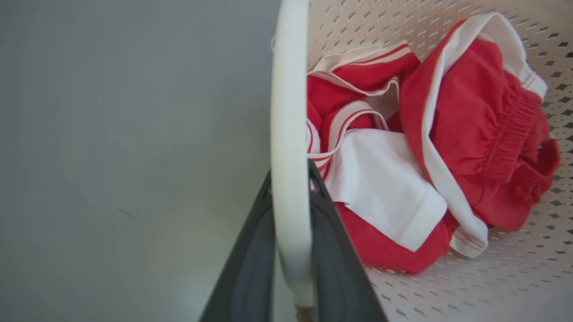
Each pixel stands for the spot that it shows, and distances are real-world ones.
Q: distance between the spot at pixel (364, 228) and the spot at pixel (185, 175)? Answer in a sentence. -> The Euclidean distance from the spot at pixel (364, 228) to the spot at pixel (185, 175) measures 16.4 centimetres.
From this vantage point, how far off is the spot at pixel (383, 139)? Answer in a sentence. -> Along the camera's viewing axis, the spot at pixel (383, 139) is 15.8 centimetres out.
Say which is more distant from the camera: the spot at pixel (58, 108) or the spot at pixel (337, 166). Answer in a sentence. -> Measured from the camera, the farther of the spot at pixel (58, 108) and the spot at pixel (337, 166) is the spot at pixel (58, 108).
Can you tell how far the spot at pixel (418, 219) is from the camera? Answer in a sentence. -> Looking through the camera, the spot at pixel (418, 219) is about 14.8 centimetres away.
